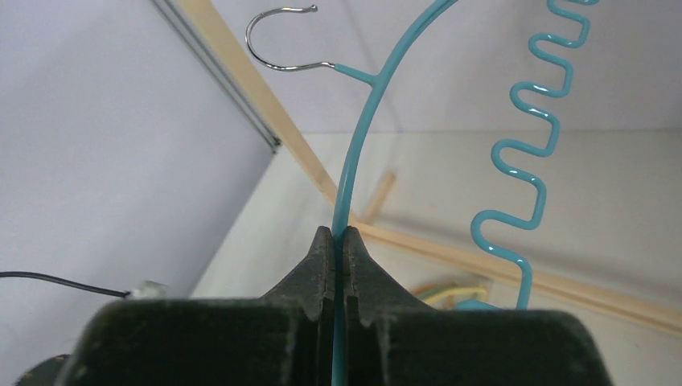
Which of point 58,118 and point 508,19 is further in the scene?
point 58,118

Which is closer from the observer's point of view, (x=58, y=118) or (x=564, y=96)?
(x=564, y=96)

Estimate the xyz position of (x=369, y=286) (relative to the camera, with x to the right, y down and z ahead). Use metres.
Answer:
(0.006, 0.023, 0.084)

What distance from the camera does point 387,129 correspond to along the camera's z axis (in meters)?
0.776

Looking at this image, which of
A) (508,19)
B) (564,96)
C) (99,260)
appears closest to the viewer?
(508,19)

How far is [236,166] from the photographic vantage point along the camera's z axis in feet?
2.964

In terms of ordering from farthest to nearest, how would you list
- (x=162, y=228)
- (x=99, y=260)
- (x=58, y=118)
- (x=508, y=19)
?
(x=162, y=228) > (x=99, y=260) > (x=58, y=118) > (x=508, y=19)

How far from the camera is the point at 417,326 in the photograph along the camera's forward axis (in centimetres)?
3.3

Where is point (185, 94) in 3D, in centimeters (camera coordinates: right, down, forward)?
(-35.2, -21.9, 76.6)

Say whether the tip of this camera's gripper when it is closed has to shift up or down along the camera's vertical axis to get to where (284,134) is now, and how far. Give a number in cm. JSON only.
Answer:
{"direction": "up", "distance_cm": 9.2}

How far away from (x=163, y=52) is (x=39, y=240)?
1.379 ft

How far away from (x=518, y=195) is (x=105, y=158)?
74.1cm

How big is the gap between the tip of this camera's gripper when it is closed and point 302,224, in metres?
0.584

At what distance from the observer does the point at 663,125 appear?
51.9 cm

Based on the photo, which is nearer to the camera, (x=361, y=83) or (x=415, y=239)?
(x=415, y=239)

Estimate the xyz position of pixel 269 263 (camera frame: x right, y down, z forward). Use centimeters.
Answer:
(-14.9, 14.1, 69.9)

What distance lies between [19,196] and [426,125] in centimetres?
72.7

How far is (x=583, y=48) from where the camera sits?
47.2cm

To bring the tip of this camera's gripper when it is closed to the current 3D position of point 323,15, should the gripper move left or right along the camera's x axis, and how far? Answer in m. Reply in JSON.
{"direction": "left", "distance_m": 0.033}

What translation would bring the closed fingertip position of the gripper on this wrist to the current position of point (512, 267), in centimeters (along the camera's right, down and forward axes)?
(24.3, 8.9, 34.5)

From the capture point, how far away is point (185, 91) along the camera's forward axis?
2.512ft

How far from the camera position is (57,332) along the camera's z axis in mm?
613

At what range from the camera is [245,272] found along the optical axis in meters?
0.713

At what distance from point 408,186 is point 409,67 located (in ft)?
0.708

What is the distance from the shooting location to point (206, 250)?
2.790 feet

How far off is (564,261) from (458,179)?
8.54 inches

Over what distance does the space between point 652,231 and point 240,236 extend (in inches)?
28.53
